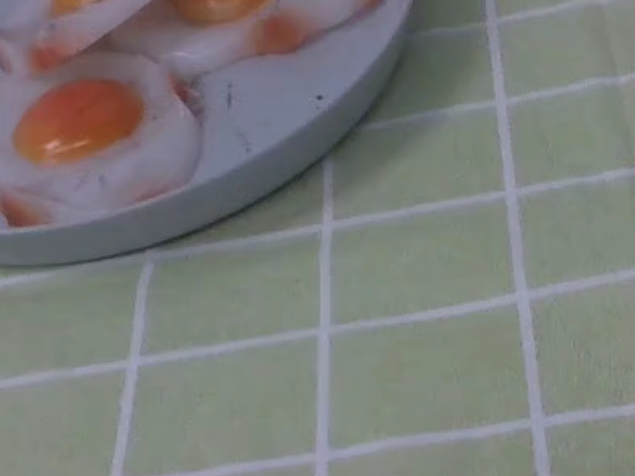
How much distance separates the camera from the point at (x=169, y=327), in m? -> About 0.368 m
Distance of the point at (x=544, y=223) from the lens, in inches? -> About 14.3 in
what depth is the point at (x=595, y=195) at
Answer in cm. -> About 36.7 cm
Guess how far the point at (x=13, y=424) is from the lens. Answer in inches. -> About 14.0 in
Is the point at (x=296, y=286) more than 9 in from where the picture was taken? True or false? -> True
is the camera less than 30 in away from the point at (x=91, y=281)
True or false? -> True
